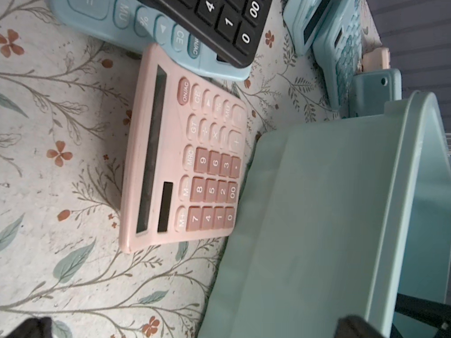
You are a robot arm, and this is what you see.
- Is the blue calculator at (92, 6) to the left or right of the pink calculator at (187, 129) in the image?
- left
- Would the fingertips move past the blue calculator at (92, 6) with the gripper advancing 6.9cm? Yes or no?
- no
